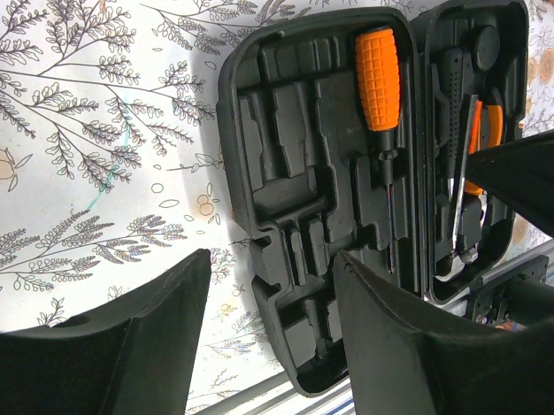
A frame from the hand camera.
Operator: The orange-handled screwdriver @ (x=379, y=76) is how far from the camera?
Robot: The orange-handled screwdriver @ (x=379, y=76) has a depth from the camera of 220 mm.
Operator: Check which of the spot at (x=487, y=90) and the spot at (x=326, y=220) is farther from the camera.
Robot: From the camera's viewpoint, the farther of the spot at (x=487, y=90) and the spot at (x=326, y=220) is the spot at (x=487, y=90).
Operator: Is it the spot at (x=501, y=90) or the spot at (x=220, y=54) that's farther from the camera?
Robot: Of the spot at (x=501, y=90) and the spot at (x=220, y=54), the one farther from the camera is the spot at (x=501, y=90).
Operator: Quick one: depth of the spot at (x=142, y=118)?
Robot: From the viewpoint of this photo, the spot at (x=142, y=118) is 180 mm away.
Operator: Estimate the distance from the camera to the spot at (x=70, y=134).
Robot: The scene depth at the spot at (x=70, y=134) is 165 mm.
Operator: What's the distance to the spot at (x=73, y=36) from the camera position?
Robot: Seen from the camera, the spot at (x=73, y=36) lies at a depth of 157 mm.
